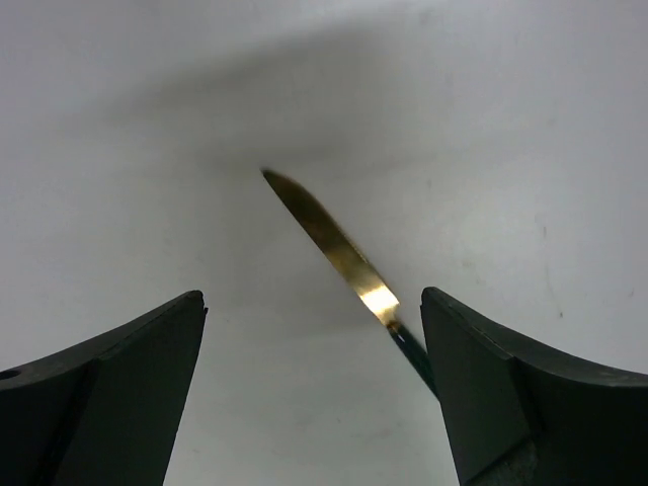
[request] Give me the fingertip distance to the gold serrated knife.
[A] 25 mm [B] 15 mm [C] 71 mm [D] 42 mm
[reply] C
